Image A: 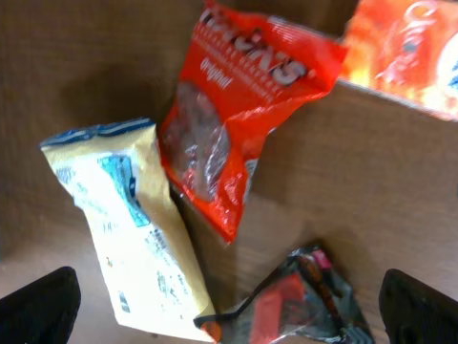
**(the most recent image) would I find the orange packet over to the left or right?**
right

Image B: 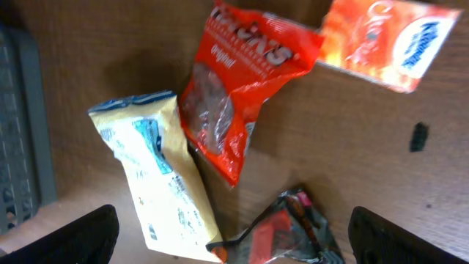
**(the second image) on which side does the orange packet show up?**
right

